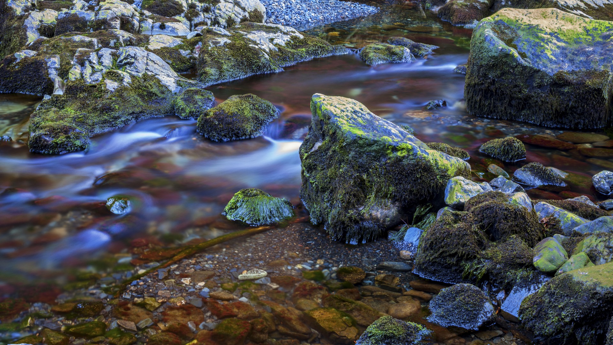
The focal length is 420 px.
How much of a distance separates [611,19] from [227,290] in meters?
22.8

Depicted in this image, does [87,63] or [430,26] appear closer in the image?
[87,63]

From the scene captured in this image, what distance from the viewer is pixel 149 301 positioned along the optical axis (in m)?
4.11

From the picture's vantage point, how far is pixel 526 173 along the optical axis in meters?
6.62

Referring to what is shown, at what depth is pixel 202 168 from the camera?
25.3 ft

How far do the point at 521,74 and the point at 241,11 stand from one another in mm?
12317

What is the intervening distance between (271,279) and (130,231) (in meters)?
2.31

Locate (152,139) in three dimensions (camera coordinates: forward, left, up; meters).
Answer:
(8.91, 3.31, 0.71)

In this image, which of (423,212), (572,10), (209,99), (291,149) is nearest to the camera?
(423,212)

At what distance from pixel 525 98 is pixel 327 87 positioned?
18.3ft

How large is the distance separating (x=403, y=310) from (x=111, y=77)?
8896 millimetres

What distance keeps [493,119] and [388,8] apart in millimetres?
21312

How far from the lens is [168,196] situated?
259 inches

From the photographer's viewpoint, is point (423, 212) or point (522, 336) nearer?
point (522, 336)

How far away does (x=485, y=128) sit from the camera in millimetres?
9133

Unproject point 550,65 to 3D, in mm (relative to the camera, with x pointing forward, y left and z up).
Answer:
(8852, -5212, 2271)

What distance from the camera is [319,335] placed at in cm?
362

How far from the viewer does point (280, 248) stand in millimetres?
5043

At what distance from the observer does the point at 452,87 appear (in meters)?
12.3

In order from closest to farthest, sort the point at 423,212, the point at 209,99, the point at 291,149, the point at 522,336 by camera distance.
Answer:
the point at 522,336 → the point at 423,212 → the point at 291,149 → the point at 209,99

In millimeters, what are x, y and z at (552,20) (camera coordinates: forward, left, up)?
(9680, -5729, 3540)

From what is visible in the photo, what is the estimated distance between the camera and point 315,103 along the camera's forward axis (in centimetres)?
577

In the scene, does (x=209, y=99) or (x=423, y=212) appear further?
(x=209, y=99)
